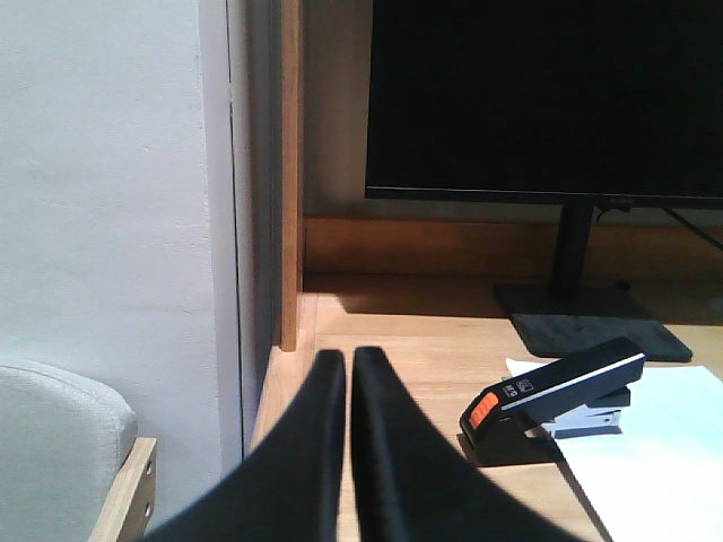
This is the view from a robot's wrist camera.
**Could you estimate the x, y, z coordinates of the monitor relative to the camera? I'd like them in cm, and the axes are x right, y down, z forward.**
(23.0, -14.2, 55.6)

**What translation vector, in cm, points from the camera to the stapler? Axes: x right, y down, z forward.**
(17.8, 11.2, 43.5)

